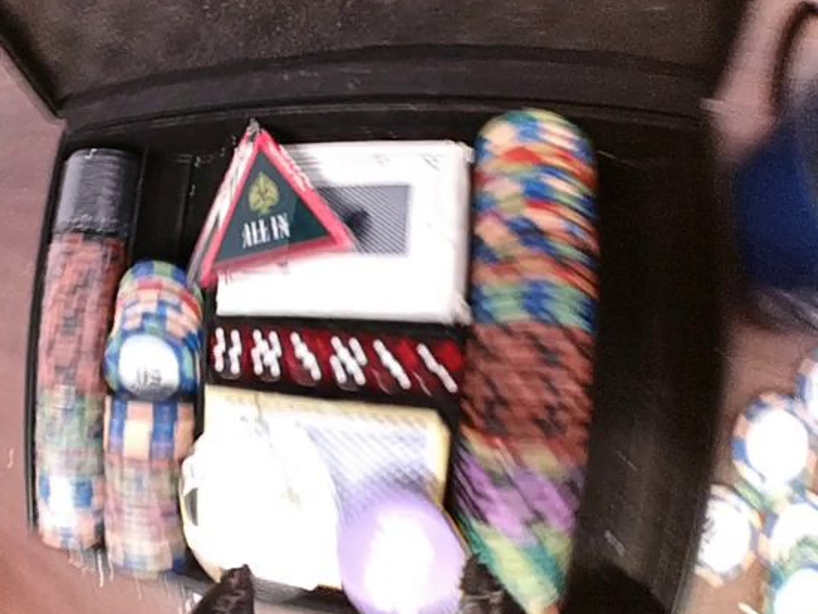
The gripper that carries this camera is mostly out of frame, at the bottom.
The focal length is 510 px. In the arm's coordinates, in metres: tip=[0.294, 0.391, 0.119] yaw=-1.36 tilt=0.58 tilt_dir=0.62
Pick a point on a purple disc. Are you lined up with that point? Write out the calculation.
Purple disc: at (403, 555)
Going straight down, the gripper lands at: (408, 510)
Gap right in the picture ≈ -0.002 m
Gap up in the picture ≈ -0.016 m
Picture right, in the arm's axes = (cos(yaw), sin(yaw)) = (cos(-1.36), sin(-1.36)) = (0.209, -0.978)
Picture up, in the arm's axes = (-sin(yaw), cos(yaw)) = (0.978, 0.209)
Move = gap right × picture right + gap up × picture up = -0.002 × (0.209, -0.978) + (-0.016) × (0.978, 0.209) = (-0.016, -0.001) m
Goal = tip + move = (0.294, 0.391) + (-0.016, -0.001) = (0.278, 0.390) m
Distance to move = √((-0.016)² + (-0.001)²) = 0.016 m
Lined up (within 0.02 m)? 0.016 < 0.02, so yes
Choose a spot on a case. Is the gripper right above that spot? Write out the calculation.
Case: at (154, 58)
Going straight down, the gripper lands at: (408, 510)
Gap right in the picture ≈ -0.101 m
Gap up in the picture ≈ 0.180 m
Picture right, in the arm's axes = (cos(yaw), sin(yaw)) = (cos(-1.36), sin(-1.36)) = (0.209, -0.978)
Picture up, in the arm's axes = (-sin(yaw), cos(yaw)) = (0.978, 0.209)
Move = gap right × picture right + gap up × picture up = -0.101 × (0.209, -0.978) + 0.180 × (0.978, 0.209) = (0.155, 0.136) m
Goal = tip + move = (0.294, 0.391) + (0.155, 0.136) = (0.449, 0.527) m
Distance to move = √(0.155² + 0.136²) = 0.206 m
Lined up (within 0.02 m)? 0.206 ≥ 0.02, so no
